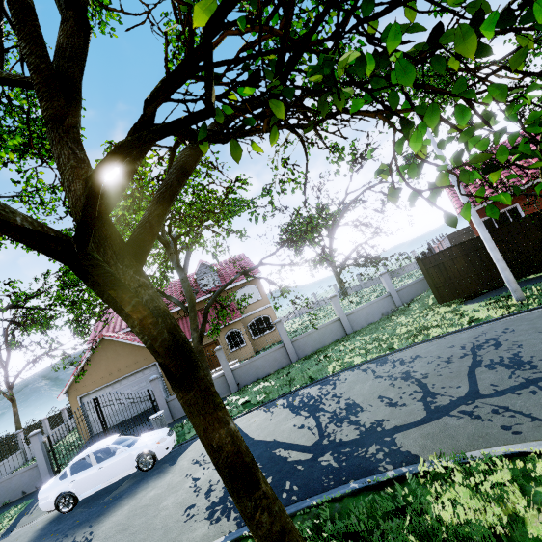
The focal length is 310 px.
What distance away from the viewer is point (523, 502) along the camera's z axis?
402cm

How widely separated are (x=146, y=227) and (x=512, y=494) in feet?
19.1

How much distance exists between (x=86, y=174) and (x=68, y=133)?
549mm

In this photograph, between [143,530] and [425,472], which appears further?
[143,530]

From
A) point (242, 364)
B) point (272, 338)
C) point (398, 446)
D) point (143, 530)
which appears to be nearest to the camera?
point (398, 446)

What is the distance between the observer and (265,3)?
1789 mm

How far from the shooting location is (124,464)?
435 inches

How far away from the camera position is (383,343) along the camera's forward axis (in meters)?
13.5

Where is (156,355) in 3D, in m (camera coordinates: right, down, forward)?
(-1.27, 0.93, 3.45)

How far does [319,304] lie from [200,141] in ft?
147

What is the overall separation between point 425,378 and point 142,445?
989 cm

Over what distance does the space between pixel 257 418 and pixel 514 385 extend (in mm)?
8001

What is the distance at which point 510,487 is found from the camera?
4.31 meters

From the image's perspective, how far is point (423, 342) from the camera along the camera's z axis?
1171 cm

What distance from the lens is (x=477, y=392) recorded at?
6953 mm

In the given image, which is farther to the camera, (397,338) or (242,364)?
(242,364)

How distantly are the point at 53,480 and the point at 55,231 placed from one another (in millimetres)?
12412

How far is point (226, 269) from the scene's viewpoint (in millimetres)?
30797

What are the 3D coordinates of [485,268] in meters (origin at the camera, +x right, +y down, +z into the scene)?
(9.72, -0.14, 14.14)

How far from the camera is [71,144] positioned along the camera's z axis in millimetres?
3598

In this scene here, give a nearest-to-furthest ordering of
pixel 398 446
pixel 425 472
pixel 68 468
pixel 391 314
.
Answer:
pixel 425 472
pixel 398 446
pixel 68 468
pixel 391 314

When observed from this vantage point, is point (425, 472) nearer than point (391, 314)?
Yes

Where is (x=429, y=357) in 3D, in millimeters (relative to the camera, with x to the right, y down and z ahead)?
(5059, 2735, 10044)
